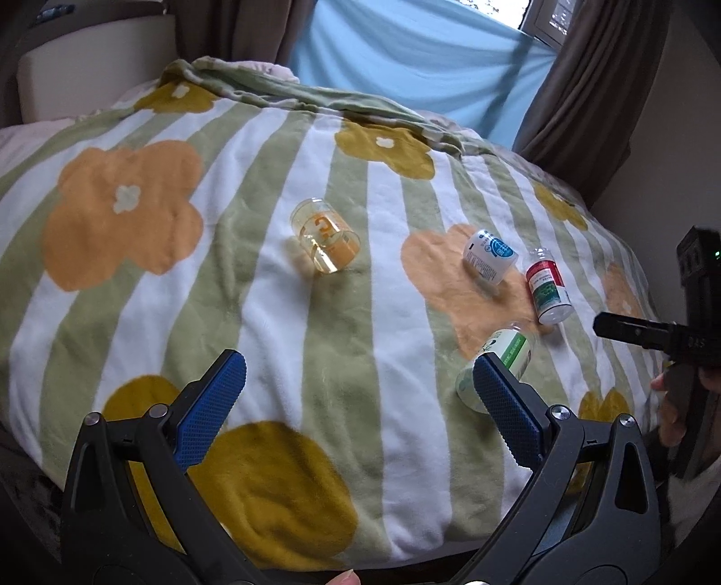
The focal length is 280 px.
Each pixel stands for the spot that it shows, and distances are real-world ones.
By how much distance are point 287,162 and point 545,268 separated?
47.3cm

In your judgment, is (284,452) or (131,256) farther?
(131,256)

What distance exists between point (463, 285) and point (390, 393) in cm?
21.2

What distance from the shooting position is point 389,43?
827mm

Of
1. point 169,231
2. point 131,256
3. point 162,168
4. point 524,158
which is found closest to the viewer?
point 131,256

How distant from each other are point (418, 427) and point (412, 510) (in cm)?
8.4

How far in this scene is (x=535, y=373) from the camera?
1.020 feet

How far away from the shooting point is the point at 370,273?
0.348m

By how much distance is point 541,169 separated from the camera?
987 mm

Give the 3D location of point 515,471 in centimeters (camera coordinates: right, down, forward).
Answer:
(17.3, 21.8, 21.8)

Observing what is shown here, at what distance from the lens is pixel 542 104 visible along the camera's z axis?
85.4 cm

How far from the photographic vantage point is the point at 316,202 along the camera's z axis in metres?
0.331

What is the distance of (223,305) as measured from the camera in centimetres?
26.3

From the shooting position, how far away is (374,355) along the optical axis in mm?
270

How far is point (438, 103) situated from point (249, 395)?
1.274 meters

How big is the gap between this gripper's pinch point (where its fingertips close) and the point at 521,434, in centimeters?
8.3

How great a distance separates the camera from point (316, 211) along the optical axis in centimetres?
31.6

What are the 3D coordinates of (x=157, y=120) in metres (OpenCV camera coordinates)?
(-0.400, -0.306, 0.370)

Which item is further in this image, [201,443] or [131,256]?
[131,256]

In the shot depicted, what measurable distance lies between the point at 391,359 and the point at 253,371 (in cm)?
13.4

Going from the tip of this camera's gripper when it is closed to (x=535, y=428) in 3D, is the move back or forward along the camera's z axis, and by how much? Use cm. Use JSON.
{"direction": "back", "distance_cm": 6.9}

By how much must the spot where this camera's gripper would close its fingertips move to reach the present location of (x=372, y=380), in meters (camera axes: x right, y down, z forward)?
(0.011, 0.062, 0.117)

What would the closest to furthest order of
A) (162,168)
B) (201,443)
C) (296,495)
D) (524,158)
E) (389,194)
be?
1. (201,443)
2. (296,495)
3. (162,168)
4. (389,194)
5. (524,158)

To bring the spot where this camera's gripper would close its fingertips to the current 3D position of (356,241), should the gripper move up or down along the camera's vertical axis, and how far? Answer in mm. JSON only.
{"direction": "up", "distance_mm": 76}

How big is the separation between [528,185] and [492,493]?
759mm

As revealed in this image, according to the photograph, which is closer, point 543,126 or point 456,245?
point 456,245

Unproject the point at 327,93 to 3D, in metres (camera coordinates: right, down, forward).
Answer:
(-0.094, -0.508, 0.649)
